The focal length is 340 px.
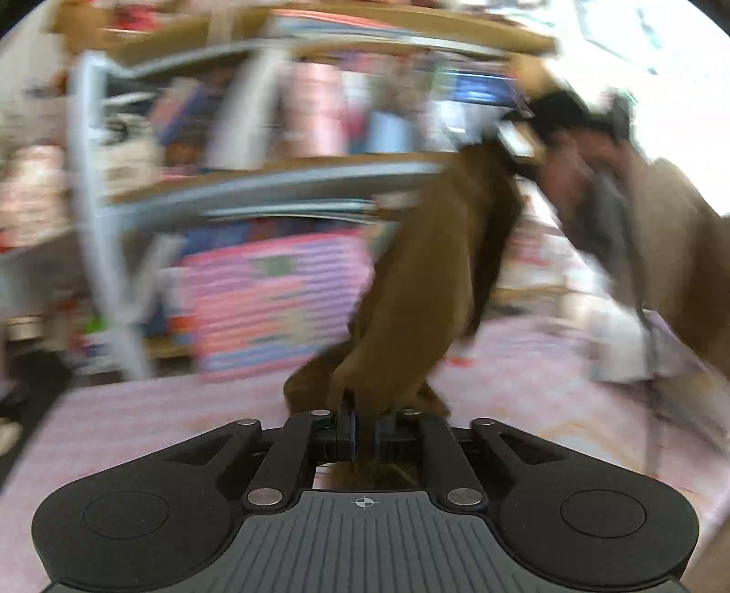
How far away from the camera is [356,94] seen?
48.3cm

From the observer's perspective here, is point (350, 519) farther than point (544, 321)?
No

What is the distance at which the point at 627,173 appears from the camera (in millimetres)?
160

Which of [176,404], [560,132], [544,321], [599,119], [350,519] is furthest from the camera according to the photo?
[544,321]

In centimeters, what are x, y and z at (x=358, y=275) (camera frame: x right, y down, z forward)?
(-1.4, -6.8, 58.8)

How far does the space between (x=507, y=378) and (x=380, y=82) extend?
53.5cm

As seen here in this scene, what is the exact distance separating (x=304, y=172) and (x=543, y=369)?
541 millimetres

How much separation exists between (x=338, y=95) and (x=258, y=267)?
31.5cm

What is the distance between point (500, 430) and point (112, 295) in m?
0.600

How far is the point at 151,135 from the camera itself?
17.12 inches

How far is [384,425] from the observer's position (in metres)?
0.102

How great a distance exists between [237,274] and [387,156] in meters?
0.313

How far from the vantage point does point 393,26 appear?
16.98 inches

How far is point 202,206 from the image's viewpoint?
58.6 centimetres

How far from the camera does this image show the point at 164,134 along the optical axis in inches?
17.79

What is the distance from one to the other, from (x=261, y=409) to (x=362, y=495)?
0.427 meters

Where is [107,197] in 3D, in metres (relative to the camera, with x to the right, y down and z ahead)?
(-0.429, -0.193, 0.417)

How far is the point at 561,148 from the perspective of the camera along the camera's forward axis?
0.632 ft

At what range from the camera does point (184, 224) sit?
0.621m

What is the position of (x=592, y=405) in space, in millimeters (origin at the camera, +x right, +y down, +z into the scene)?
(308, 124, 377)

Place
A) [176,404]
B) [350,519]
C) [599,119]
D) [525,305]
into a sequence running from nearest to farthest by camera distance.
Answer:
[350,519]
[599,119]
[176,404]
[525,305]

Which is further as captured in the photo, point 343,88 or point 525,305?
point 525,305
